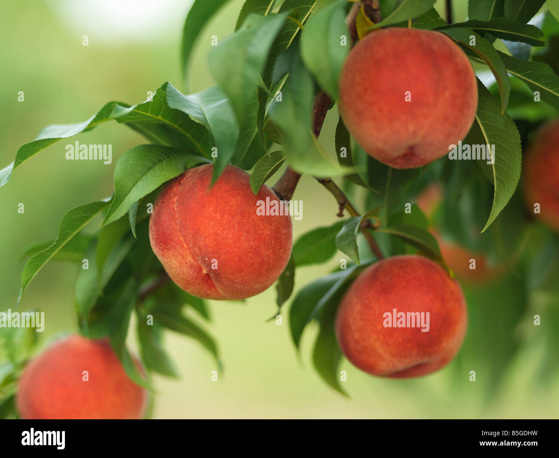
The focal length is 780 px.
Along the camera's viewing axis, the green leaf at (245, 72) is 0.347 m out.
The red peach at (219, 235) appears at a camera distance of 0.414 m.
The vector from the green leaf at (245, 72) to the red peach at (219, 235) has a length of 0.100 m.
The red peach at (219, 235) is approximately 0.071 m in width.
